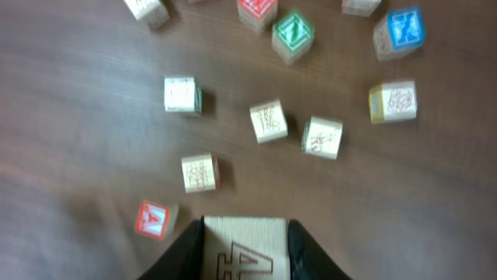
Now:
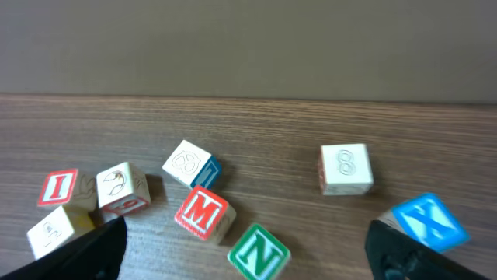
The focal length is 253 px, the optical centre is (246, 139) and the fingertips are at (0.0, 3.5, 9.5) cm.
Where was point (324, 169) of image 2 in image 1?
out of view
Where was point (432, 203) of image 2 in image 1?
[415, 14]
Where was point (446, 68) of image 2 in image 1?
out of view
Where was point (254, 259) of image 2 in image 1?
[290, 30]
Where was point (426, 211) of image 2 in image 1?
[409, 18]
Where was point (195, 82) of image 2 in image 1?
out of view
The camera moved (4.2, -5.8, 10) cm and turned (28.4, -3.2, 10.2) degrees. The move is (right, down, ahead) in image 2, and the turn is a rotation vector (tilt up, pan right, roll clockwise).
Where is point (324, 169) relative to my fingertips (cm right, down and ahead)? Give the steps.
In image 1: out of view, so can't triangulate
Estimated depth ≈ 17.7 cm
Right of the camera = (x − centre x) × depth ÷ focal length = (324 − 246) × 17.7 ÷ 253 = 5.5 cm
Down from the camera = (y − centre y) × depth ÷ focal length = (169 − 139) × 17.7 ÷ 253 = 2.1 cm
Offset = (right, down, depth) − fingertips = (5.5, 2.1, 17.7) − (0.0, 3.5, 9.5) = (5.5, -1.4, 8.2) cm
If I closed now, would that point be between the fingertips? no
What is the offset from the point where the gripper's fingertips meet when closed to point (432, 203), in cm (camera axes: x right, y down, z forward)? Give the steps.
In image 1: (415, 14)
Lens distortion: small
Corrected for the turn = (415, 14) rotated by (-28.4, 3.2, -10.2) degrees = (400, 120)
Shift in y = 120 − 203 = -83 px
Pixels from centre = 120 − 139 = -19 px
Depth = (focal length × move down − pixels from centre × move ahead) ÷ shift = (253 × (-5.8) − (-19) × 10) ÷ (-83) = (-1467.4 − (-190)) ÷ (-83) = -1277.4 ÷ (-83) = 15.4 cm
Right of the camera ≈ 11.5 cm
Down from the camera ≈ 3.9 cm
Offset = (right, down, depth) − fingertips = (11.5, 3.9, 15.4) − (0.0, 3.5, 9.5) = (11.5, 0.4, 5.9) cm
If I closed now, would that point be between the fingertips? no
